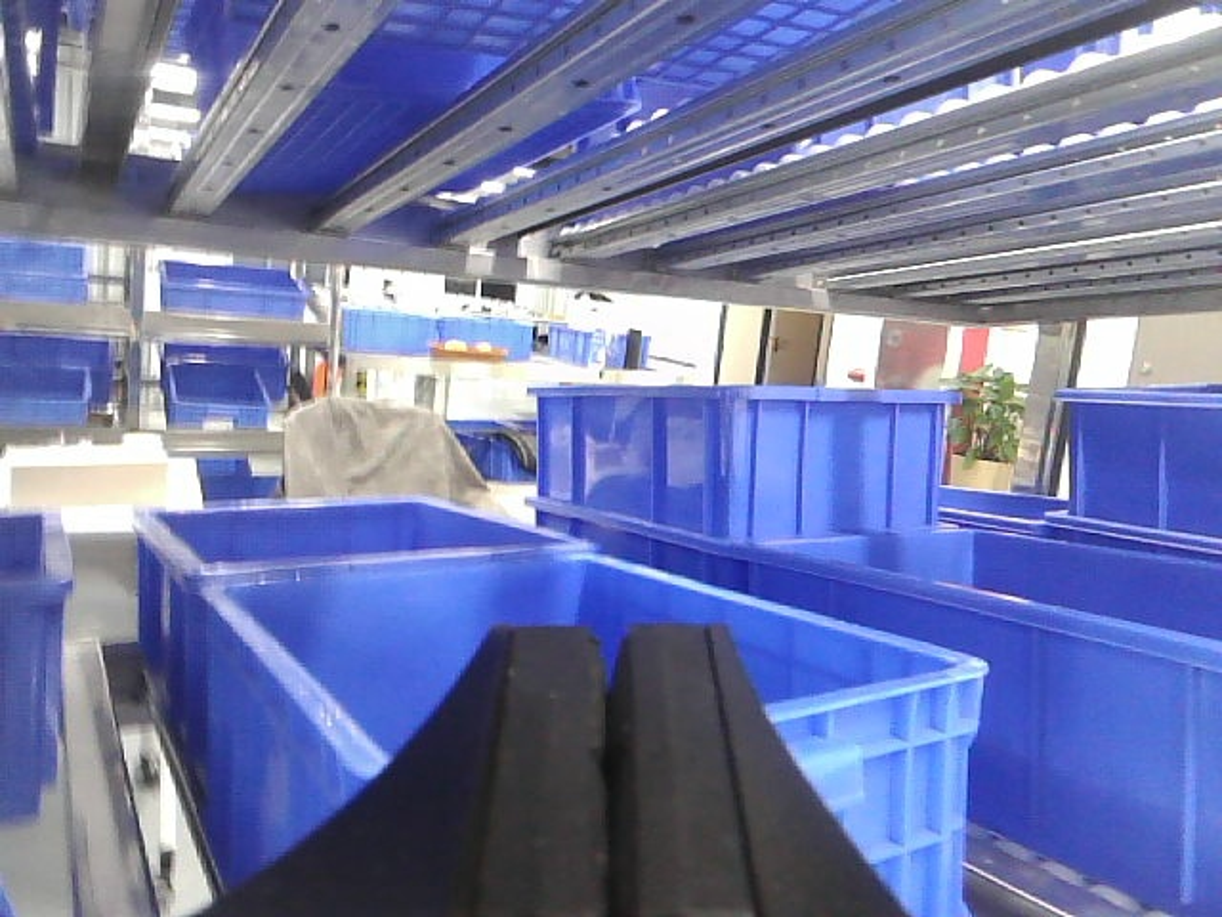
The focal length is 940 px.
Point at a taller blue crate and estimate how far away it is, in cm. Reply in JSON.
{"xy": [739, 463], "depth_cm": 92.9}
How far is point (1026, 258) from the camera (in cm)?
117.8
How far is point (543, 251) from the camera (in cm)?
119.5
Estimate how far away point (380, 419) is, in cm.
236.1
